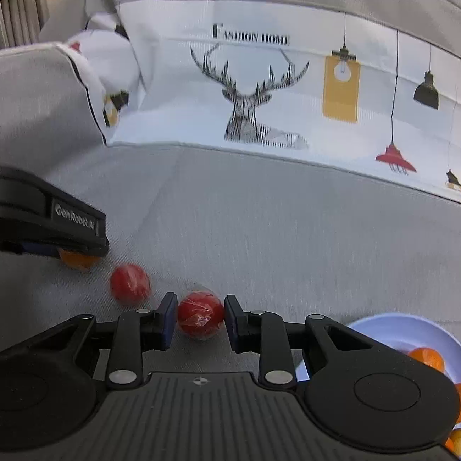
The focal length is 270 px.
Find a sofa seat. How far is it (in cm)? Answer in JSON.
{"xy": [275, 231], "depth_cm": 24.2}
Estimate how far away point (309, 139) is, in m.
0.36
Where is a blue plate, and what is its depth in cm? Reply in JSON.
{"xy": [378, 328], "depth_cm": 15.0}
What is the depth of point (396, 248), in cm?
21.9
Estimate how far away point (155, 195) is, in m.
0.28
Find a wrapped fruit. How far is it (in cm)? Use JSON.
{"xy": [200, 314], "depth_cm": 13.2}
